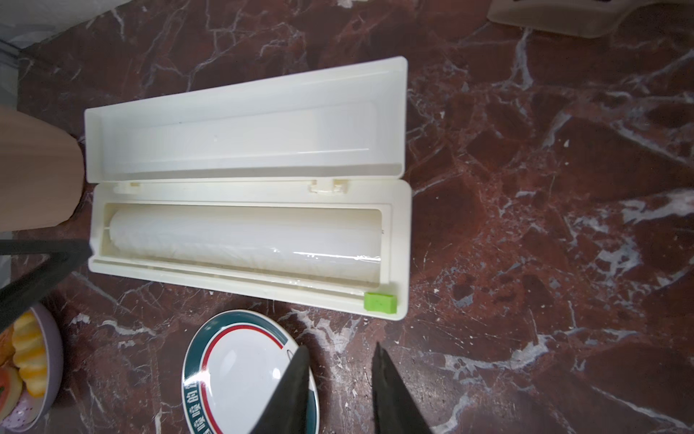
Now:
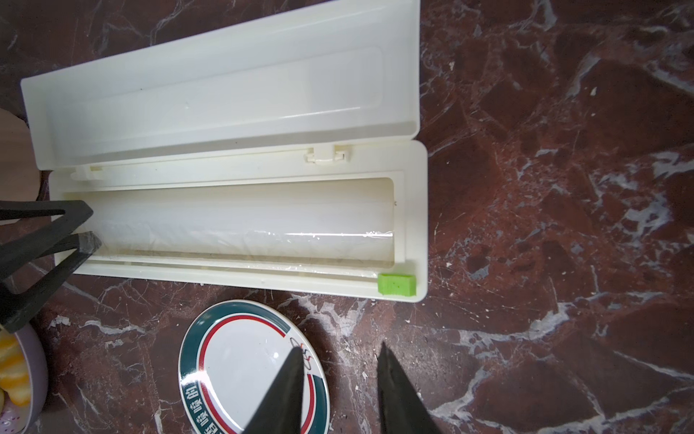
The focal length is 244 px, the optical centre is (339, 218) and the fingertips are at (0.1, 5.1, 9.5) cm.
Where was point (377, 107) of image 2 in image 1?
[369, 150]
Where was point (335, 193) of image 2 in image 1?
[332, 219]
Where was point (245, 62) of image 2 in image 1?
[266, 108]
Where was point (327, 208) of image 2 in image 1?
[325, 232]
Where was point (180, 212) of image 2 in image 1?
[201, 226]
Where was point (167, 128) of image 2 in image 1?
[197, 155]
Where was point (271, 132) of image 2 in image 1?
[283, 164]
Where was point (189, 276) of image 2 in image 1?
[201, 283]
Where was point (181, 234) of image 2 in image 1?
[199, 246]
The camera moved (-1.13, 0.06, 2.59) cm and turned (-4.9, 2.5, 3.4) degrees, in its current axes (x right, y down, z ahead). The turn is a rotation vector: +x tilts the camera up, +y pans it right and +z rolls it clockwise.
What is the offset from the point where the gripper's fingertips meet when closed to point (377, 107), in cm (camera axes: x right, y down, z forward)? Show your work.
Same point in image 1: (369, 150)
Lens distortion: small
Corrected for the turn = (369, 150) rotated by (4.9, -2.5, -3.4) degrees = (354, 126)
Disparity in x = 354 - 377 = -23 px
Pixels from centre = 354 - 339 = 15 px
Depth = (focal length * move right - pixels from centre * move ahead) / disparity = (244 * (-1.13) - 15 * 2.59) / (-23) = (-275.72 - 38.85) / (-23) = -314.57 / (-23) = 13.7 cm
Right of the camera: about 2.1 cm
Down from the camera: about -5.8 cm
Offset = (right, down, depth) - fingertips = (2.1, -5.8, 13.7) - (0.1, 5.1, 9.5) = (2.0, -10.9, 4.2) cm
Would closing now pinch that exact spot? no
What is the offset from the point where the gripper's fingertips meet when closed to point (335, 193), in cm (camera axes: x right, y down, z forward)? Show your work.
Same point in image 1: (332, 219)
Lens distortion: small
Corrected for the turn = (332, 219) rotated by (4.9, -2.5, -3.4) degrees = (321, 199)
Disparity in x = 321 - 335 = -14 px
Pixels from centre = 321 - 339 = -18 px
Depth = (focal length * move right - pixels from centre * move ahead) / disparity = (244 * (-1.13) - (-18) * 2.59) / (-14) = (-275.72 - (-46.62)) / (-14) = -229.1 / (-14) = 16.4 cm
Right of the camera = (x - centre x) * depth / focal length = (335 - 339) * 16.4 / 244 = -0.3 cm
Down from the camera = (y - centre y) * depth / focal length = (193 - 218) * 16.4 / 244 = -1.7 cm
Offset = (right, down, depth) - fingertips = (-0.3, -1.7, 16.4) - (0.1, 5.1, 9.5) = (-0.4, -6.8, 6.9) cm
Would closing now pinch that exact spot? no
